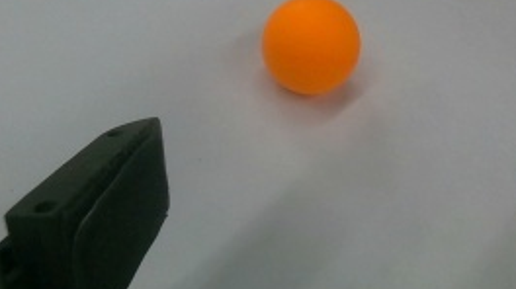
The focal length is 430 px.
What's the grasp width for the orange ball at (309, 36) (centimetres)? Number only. 3.7
